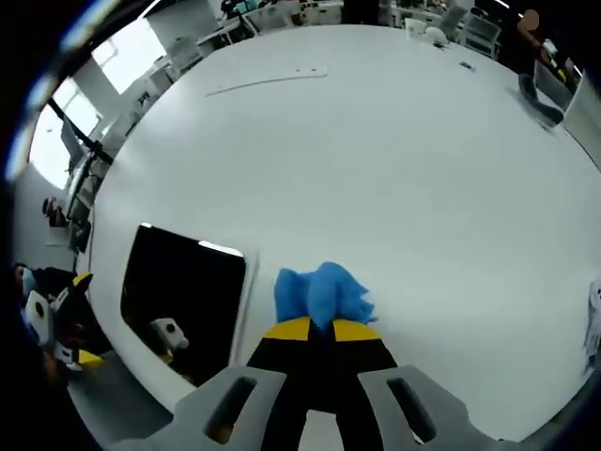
From the lens, the bunched cloth near (322, 293) is about 11.3 cm away.
The point at (477, 274) has a depth from the camera of 13.6 cm.
With the point at (190, 374) set to zero depth, the point at (217, 102) sits at 17.7 cm.
The point at (261, 78) sits 32.2 cm from the camera.
Of the point at (268, 272) and the point at (314, 147), the one sitting further away is the point at (314, 147).
